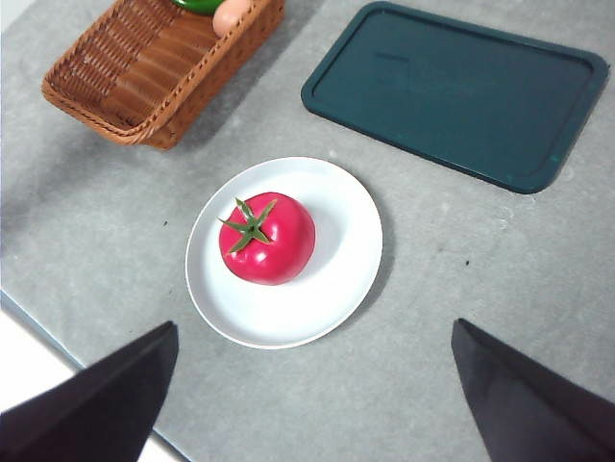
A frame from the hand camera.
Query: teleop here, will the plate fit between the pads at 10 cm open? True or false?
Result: false
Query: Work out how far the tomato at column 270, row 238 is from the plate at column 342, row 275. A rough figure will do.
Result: about 8 cm
